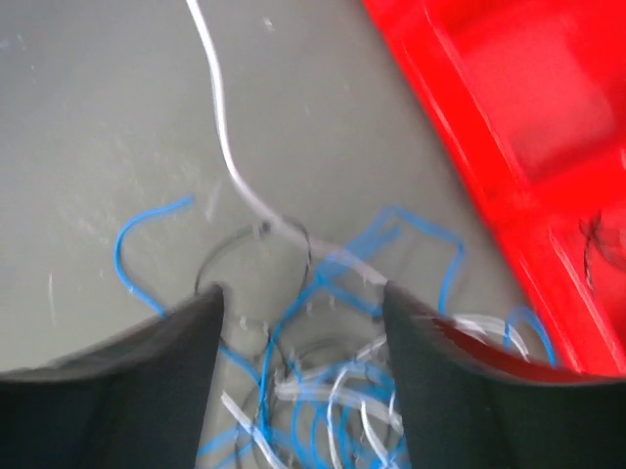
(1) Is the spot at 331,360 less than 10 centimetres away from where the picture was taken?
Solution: nope
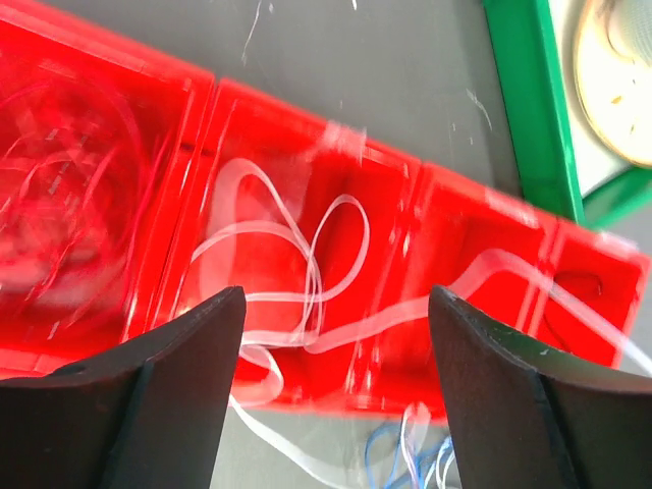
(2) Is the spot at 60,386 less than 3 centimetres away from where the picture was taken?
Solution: nope
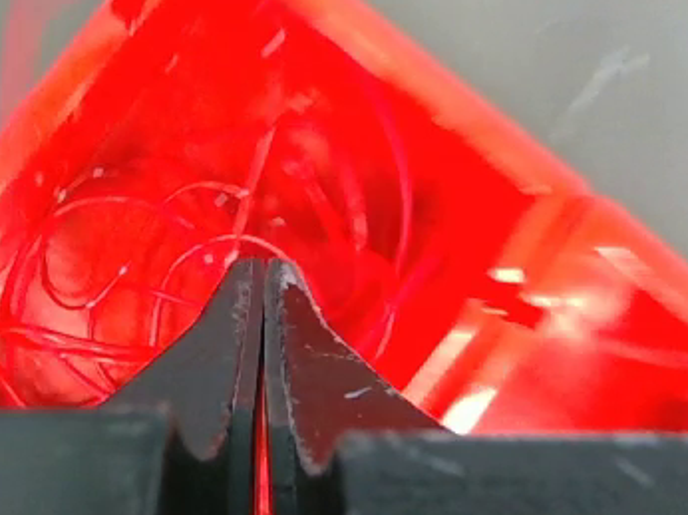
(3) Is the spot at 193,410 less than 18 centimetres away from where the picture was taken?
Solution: yep
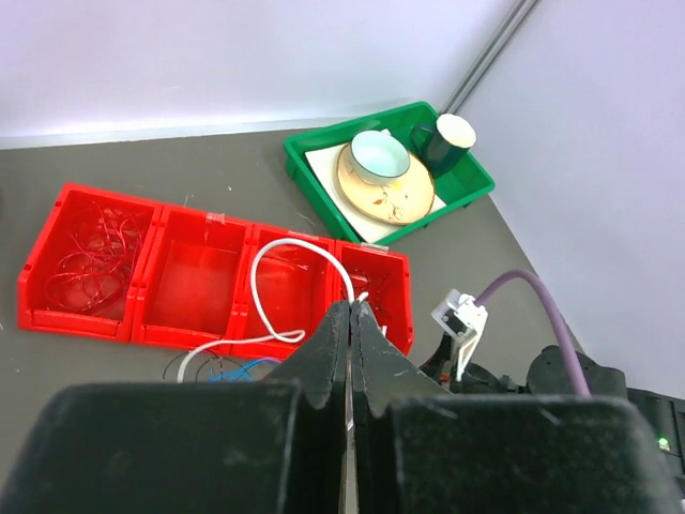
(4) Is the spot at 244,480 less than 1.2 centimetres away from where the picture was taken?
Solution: nope
